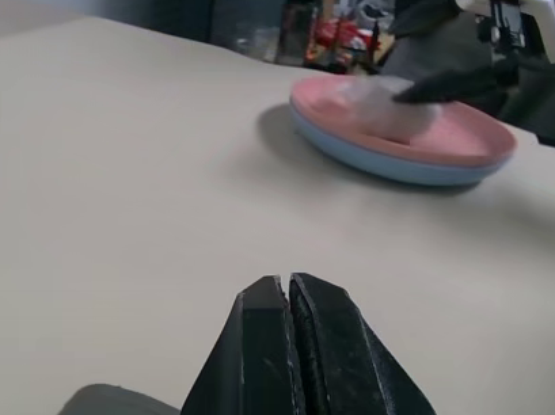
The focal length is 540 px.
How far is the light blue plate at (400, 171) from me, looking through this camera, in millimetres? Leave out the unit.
394

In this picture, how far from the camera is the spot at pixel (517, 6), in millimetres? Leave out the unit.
330

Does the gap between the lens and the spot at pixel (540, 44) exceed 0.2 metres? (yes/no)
yes

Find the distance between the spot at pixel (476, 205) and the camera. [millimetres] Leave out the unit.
398

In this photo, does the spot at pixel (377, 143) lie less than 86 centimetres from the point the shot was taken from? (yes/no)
yes

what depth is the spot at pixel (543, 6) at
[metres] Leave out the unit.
0.325

